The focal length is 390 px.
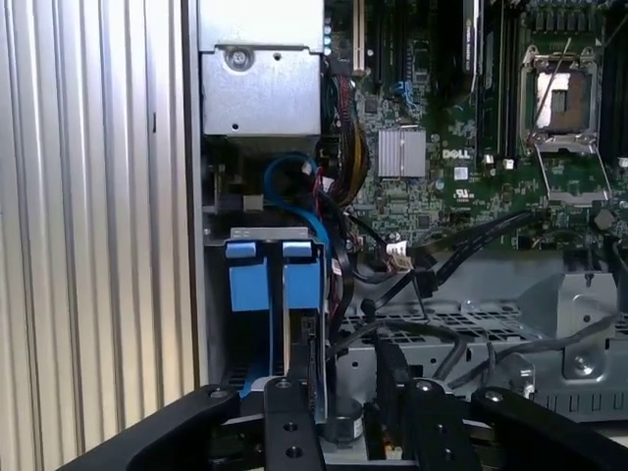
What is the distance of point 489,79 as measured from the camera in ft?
1.120

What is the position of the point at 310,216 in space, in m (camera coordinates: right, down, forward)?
(-0.003, -0.016, 0.271)

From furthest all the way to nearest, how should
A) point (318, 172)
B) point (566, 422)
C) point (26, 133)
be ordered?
1. point (26, 133)
2. point (318, 172)
3. point (566, 422)

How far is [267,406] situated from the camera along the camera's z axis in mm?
100

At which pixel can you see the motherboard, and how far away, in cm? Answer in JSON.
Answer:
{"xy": [470, 146], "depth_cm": 36.3}

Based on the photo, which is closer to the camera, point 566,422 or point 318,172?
point 566,422

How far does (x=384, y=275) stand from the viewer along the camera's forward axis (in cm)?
36.3

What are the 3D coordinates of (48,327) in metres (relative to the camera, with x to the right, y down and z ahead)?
(-0.254, 0.084, 0.366)

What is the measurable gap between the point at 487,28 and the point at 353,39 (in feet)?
0.391

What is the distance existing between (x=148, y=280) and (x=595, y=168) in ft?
1.465

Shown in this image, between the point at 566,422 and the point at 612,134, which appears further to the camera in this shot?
the point at 612,134

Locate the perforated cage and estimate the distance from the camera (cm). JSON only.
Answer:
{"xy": [447, 324], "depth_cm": 34.9}

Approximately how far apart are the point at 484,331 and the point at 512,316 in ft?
0.196

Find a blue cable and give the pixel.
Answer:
[293, 208]

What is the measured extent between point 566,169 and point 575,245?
0.076 metres

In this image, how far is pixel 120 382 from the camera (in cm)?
37.7

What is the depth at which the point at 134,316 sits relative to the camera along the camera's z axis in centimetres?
37.1

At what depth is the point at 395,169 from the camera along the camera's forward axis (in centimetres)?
35.5

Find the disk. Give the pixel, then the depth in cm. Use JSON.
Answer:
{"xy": [263, 290], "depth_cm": 22.4}

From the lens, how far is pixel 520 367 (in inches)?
9.63

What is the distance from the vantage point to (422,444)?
0.085 meters
